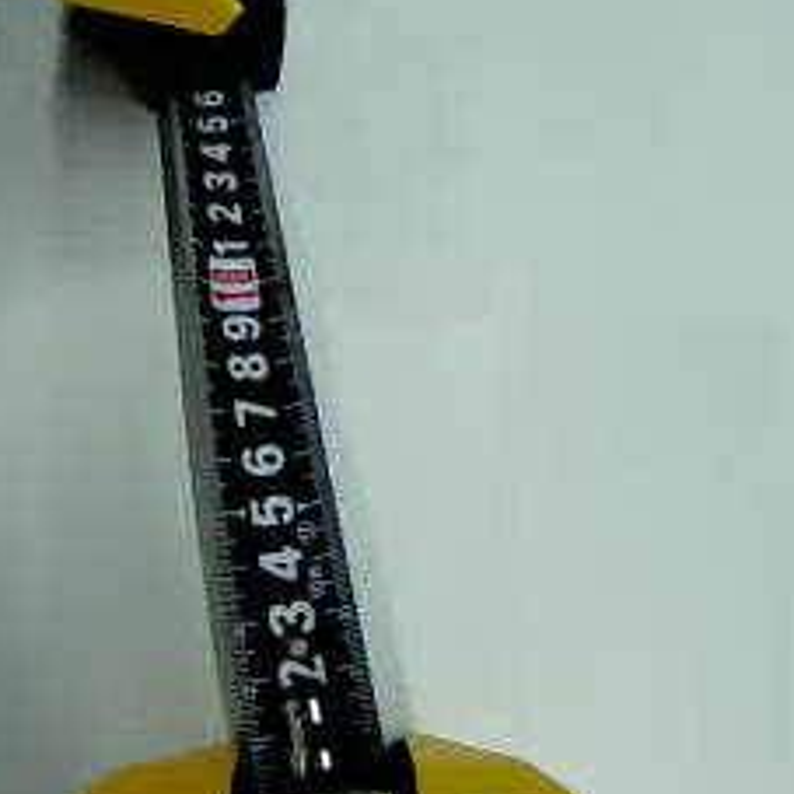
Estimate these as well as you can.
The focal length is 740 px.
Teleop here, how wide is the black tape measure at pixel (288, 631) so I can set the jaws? About 2.4 centimeters
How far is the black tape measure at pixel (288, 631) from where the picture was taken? About 12.3 centimeters
